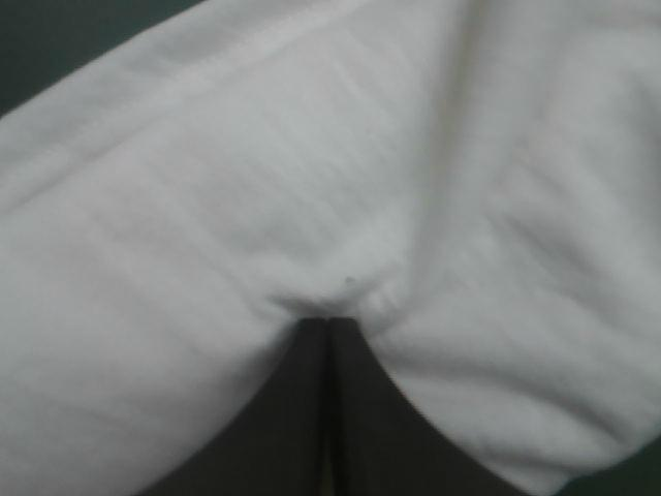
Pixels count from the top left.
Estimate the camera's range to the T-shirt at (310, 187).
[A] 20.4 cm
[B] 36.4 cm
[C] 6.4 cm
[D] 11.5 cm
[D] 11.5 cm
What's the depth to point (137, 177)?
[A] 19.3 cm
[B] 6.3 cm
[C] 11.0 cm
[D] 33.7 cm
[C] 11.0 cm
Out of point (359, 468) and point (102, 21), which one is the farther away?
[A] point (359, 468)
[B] point (102, 21)
[B] point (102, 21)
Report the depth value at point (129, 214).
[A] 2.6 cm
[B] 11.0 cm
[C] 4.2 cm
[D] 6.8 cm
[B] 11.0 cm
I want to know how far point (437, 295) is from the camera.
[A] 12.3 cm
[B] 8.6 cm
[A] 12.3 cm
Estimate how far from the lens point (485, 236) is.
[A] 7.8 cm
[B] 12.7 cm
[B] 12.7 cm
How much distance lies between point (485, 236) and the T-shirt at (310, 187), point to point?
[A] 4.6 cm
[B] 21.1 cm
[C] 12.7 cm
[D] 7.7 cm
[A] 4.6 cm
